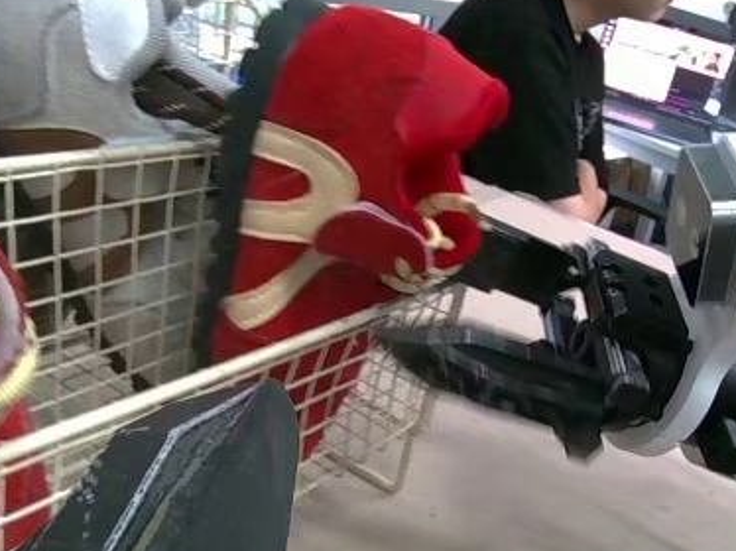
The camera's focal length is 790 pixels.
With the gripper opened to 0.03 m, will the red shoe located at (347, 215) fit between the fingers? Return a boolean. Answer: false
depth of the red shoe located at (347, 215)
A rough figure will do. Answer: 0.23 m
